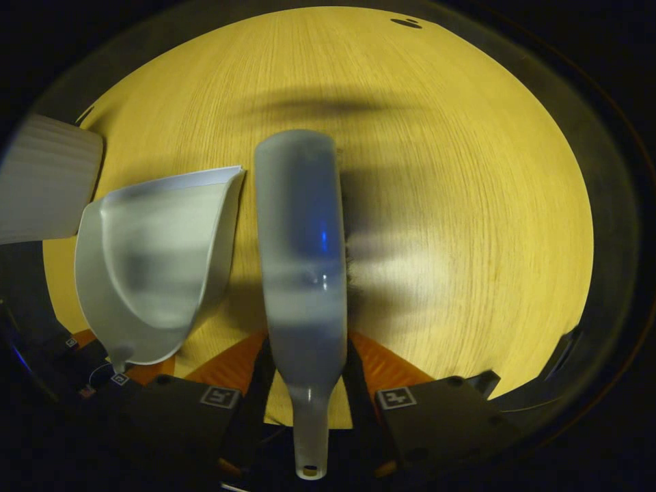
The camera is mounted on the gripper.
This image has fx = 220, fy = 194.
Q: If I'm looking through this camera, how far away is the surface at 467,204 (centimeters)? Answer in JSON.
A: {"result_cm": 12.2}
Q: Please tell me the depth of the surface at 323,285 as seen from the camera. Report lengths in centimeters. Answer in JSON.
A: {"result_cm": 9.3}
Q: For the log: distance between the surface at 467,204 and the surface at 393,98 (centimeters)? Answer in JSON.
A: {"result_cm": 10.2}
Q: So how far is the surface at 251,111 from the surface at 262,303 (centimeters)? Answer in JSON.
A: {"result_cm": 16.1}
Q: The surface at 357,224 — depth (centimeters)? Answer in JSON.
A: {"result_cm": 12.8}
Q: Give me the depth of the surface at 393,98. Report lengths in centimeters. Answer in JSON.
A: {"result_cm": 12.3}
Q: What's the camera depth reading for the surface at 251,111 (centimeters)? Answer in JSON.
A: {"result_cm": 12.8}
